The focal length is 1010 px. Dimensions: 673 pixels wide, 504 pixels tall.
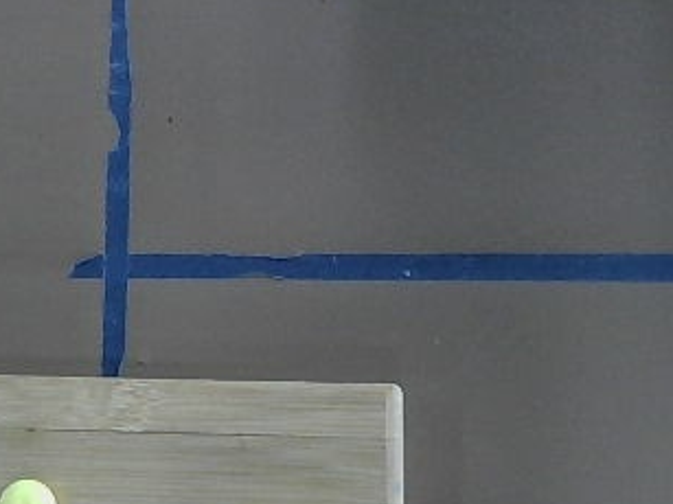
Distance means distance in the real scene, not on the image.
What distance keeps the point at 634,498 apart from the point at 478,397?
0.202ft

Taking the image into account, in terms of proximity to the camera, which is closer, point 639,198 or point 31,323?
point 639,198

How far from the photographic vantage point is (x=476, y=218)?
371 mm

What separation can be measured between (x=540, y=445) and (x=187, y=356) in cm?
13.3

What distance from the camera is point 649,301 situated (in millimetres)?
361

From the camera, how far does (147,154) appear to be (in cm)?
39.2

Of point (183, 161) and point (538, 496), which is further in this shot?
point (183, 161)

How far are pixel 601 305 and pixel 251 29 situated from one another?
0.165 metres

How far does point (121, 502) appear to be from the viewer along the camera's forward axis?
36.7cm

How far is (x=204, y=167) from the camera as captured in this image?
1.273 feet

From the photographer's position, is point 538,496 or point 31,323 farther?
point 31,323

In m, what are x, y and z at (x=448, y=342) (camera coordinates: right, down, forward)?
(0.040, 0.033, 0.370)

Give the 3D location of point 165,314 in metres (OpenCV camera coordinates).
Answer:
(-0.066, 0.024, 0.387)

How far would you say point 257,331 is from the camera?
0.380 meters

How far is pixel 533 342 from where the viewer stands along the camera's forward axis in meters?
0.366

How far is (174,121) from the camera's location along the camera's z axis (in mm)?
391

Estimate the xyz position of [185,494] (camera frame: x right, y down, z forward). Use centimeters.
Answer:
(-5.5, 8.8, 36.3)

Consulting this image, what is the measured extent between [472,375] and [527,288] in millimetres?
37

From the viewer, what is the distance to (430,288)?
1.221 feet

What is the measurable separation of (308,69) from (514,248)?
4.01 inches

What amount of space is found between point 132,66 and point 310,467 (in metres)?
0.170
